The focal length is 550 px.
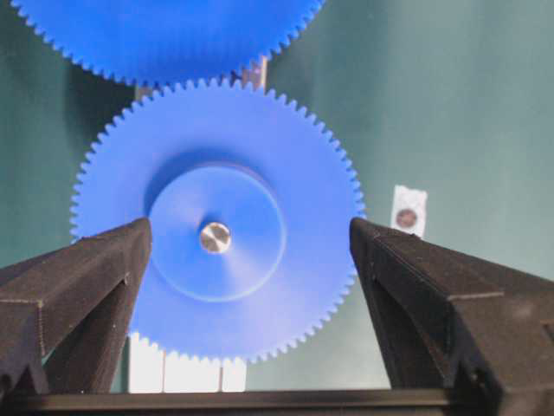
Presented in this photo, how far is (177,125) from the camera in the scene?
0.631 feet

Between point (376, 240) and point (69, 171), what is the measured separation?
8.11 inches

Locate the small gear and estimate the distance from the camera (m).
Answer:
(217, 217), 0.191 m

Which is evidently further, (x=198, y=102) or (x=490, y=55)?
(x=490, y=55)

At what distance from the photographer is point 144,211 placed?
196 millimetres

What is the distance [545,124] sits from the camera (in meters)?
0.292

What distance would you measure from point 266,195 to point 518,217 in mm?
178

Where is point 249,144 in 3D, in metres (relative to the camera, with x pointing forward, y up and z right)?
(0.193, 0.021, -0.006)

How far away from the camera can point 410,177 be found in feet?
0.964

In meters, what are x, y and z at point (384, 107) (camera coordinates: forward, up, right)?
(0.288, 0.051, 0.061)

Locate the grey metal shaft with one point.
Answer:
(215, 237)

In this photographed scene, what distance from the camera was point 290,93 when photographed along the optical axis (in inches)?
11.36

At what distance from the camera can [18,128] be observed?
288 mm

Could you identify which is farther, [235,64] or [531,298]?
[235,64]

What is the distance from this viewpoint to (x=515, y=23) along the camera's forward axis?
280 millimetres

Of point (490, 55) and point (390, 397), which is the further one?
point (490, 55)

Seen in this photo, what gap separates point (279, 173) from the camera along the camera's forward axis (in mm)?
195

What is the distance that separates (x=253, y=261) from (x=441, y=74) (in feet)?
0.519

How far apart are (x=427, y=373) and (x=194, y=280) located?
9.5 cm
